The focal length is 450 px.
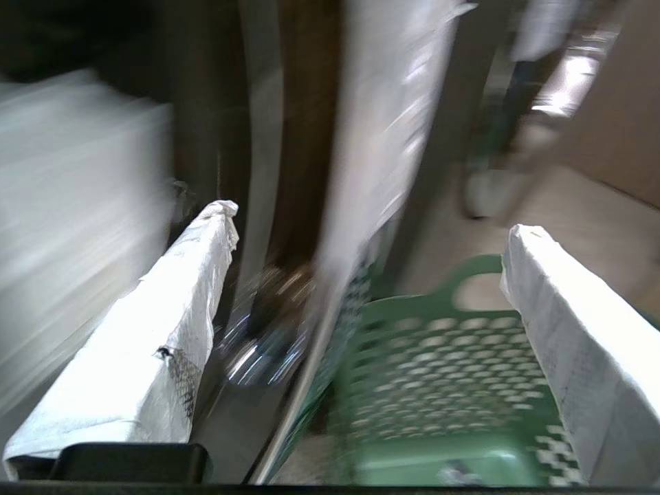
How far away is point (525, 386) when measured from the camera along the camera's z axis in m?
0.563

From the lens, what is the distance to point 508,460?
2.125 ft

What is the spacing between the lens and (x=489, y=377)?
547mm

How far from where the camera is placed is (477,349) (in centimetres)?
50.9

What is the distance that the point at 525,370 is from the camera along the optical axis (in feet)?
1.782

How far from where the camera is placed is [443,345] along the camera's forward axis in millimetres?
495

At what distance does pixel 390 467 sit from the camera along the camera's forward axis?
0.618m

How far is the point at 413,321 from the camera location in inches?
18.22

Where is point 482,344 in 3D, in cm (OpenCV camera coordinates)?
(17.2, 11.0, 50.5)

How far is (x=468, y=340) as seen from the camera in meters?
0.496
